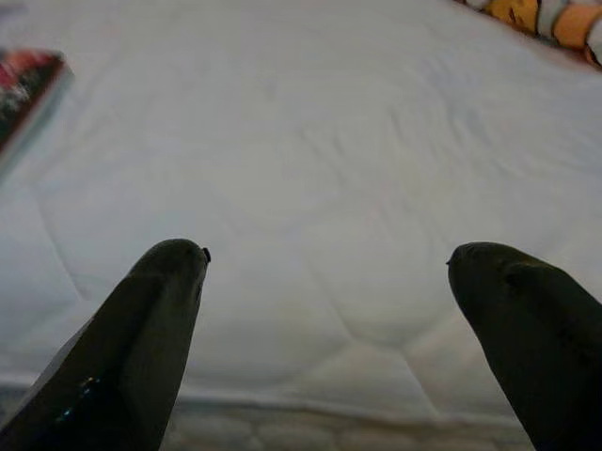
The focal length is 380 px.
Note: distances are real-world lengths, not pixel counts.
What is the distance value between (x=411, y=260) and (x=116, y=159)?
0.848 ft

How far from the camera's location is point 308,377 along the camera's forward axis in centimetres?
27.1

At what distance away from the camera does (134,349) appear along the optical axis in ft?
0.200

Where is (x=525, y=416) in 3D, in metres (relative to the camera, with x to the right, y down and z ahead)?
(0.045, 0.039, 0.076)

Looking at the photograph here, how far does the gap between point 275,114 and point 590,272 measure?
1.016 ft

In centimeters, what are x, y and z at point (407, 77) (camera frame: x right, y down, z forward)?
(13.4, -18.1, 47.4)

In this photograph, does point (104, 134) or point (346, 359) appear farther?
point (104, 134)

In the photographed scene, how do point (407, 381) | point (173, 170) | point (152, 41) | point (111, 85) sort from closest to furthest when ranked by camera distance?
point (407, 381)
point (173, 170)
point (111, 85)
point (152, 41)

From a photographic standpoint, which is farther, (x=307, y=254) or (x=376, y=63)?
(x=376, y=63)

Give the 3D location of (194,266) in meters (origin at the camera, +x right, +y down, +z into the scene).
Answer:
(-0.026, 0.011, 0.094)

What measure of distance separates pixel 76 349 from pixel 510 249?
0.294 feet

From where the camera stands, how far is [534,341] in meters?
0.070

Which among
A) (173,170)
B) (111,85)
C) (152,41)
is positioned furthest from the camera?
(152,41)

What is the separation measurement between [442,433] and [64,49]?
1.758 feet

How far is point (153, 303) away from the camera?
0.069 m

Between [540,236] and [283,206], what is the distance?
0.702 feet

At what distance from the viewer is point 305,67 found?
0.467 metres

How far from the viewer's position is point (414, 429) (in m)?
0.271

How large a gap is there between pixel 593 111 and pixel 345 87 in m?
0.301

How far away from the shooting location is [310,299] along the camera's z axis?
0.897 ft

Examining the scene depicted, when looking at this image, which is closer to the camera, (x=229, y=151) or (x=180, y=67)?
(x=229, y=151)

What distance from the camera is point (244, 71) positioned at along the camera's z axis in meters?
0.445

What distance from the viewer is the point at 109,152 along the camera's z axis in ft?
1.087
